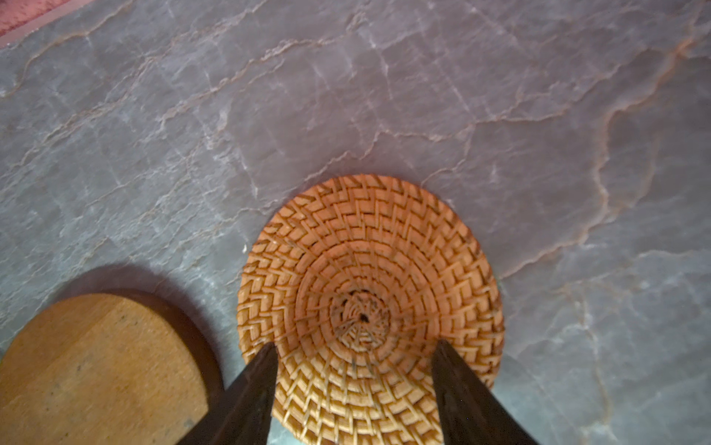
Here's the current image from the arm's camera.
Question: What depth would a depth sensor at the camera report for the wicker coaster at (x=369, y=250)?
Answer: About 101mm.

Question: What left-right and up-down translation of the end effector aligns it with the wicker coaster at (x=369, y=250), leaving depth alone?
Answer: Move the gripper 7mm to the right and 32mm up.

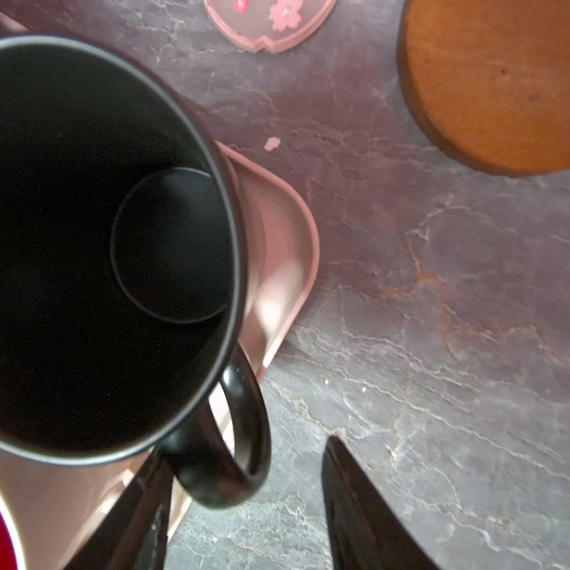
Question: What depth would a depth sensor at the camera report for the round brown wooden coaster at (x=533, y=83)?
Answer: About 128mm.

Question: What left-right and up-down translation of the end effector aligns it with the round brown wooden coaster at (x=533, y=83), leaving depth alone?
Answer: Move the gripper 114mm to the right and 96mm up.

